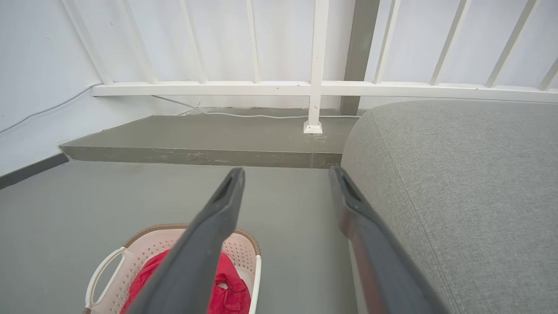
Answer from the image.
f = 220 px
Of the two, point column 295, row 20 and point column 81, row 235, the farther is point column 295, row 20.
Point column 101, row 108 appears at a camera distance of 840 mm.
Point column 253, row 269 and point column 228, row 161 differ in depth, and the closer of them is point column 253, row 269.
